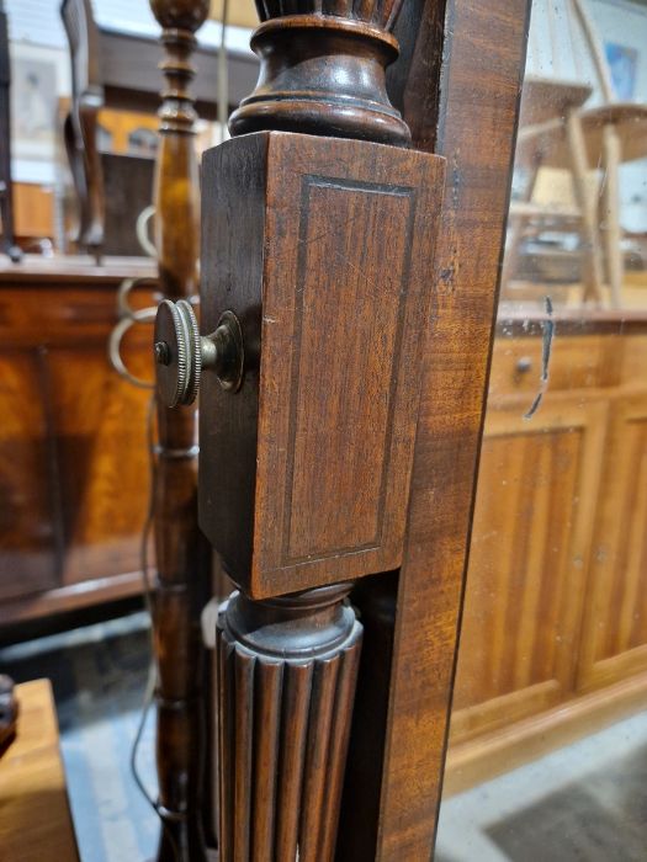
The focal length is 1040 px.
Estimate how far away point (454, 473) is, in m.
0.390
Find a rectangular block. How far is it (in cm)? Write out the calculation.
Location: (314, 354)
Endpoints: (296, 590), (325, 139)
Apparent size = √((325 - 296)² + (590 - 139)²) = 452 px
Actual size ≈ 15.0 cm
Distance from the camera = focal length · actual size / apparent size = 1040 · 15.0 / 452 = 34.5 cm
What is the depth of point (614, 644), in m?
0.498
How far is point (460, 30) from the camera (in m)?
0.347
